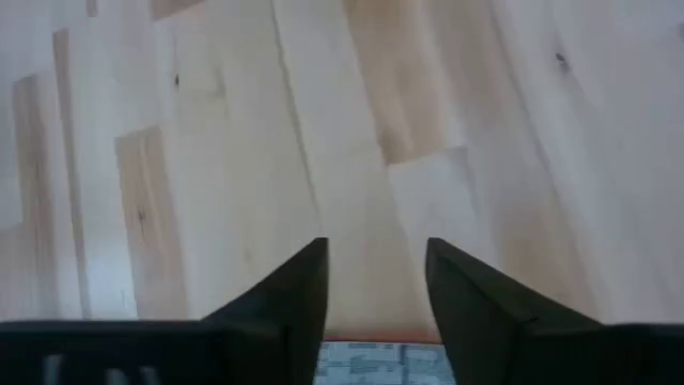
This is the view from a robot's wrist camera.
**Work out how far the point at (539, 314) is from the point at (375, 242). Report lengths in centimeters.**
Approximately 13.2 centimeters.

**Work out how far the point at (457, 123) is from the point at (426, 160). Report lengths in centimeters.**
Approximately 2.6 centimeters.

**Work out how far the point at (255, 349) is from the point at (55, 189). Report lengths in centimeters.**
Approximately 28.7 centimeters.

**Along the viewing direction, how far away is the point at (50, 35) in centimeters?**
Approximately 26.8 centimeters.

**Who's closer to the camera, the point at (375, 242) or the point at (55, 189)?**
The point at (375, 242).

**Has the point at (539, 314) got more than 10 centimeters of space between it and the camera?**
No.

**Need depth of the point at (457, 123) from the camera. Report lengths in centimeters.**
Approximately 18.7 centimeters.

